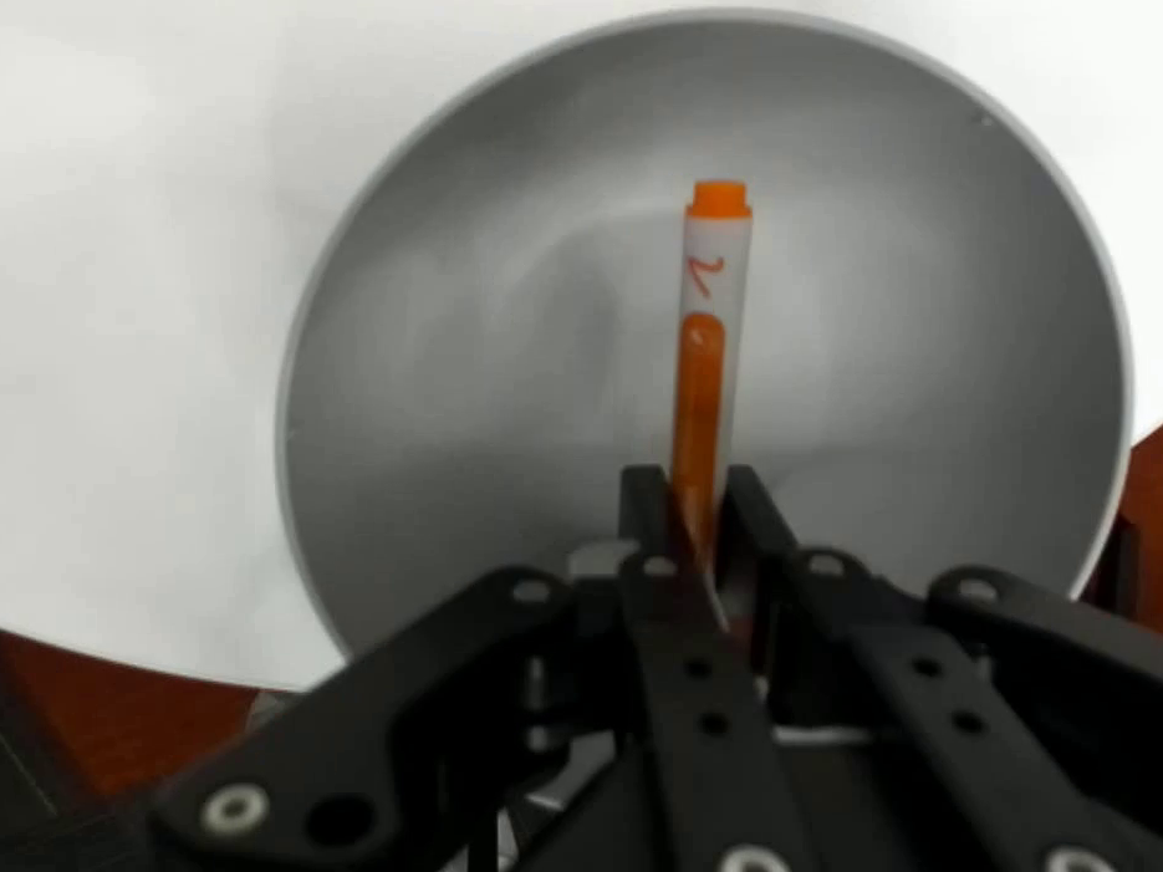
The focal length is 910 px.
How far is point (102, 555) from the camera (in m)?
0.244
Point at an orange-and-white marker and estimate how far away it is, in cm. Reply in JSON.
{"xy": [715, 214], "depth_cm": 14.1}
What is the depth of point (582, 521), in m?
0.234
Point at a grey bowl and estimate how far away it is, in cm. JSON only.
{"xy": [478, 391], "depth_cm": 22.1}
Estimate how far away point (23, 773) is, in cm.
111.8
